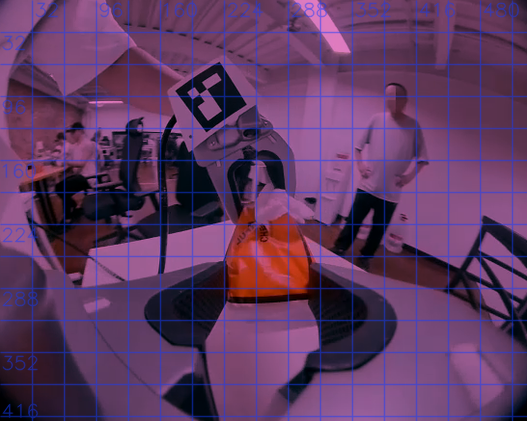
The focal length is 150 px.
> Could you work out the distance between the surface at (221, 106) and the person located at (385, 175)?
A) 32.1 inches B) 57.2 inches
B) 57.2 inches
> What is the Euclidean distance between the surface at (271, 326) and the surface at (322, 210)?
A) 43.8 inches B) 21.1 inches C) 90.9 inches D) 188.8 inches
C) 90.9 inches
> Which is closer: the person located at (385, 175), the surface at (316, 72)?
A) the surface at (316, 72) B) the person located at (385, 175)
B) the person located at (385, 175)
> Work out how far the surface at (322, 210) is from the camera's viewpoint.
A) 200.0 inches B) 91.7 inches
B) 91.7 inches
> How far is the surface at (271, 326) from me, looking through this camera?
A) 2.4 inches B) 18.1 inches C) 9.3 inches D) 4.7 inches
C) 9.3 inches
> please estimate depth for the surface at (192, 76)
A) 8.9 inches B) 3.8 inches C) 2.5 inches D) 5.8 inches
B) 3.8 inches
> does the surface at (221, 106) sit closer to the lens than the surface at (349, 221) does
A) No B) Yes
B) Yes
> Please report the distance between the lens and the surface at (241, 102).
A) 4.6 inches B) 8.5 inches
A) 4.6 inches
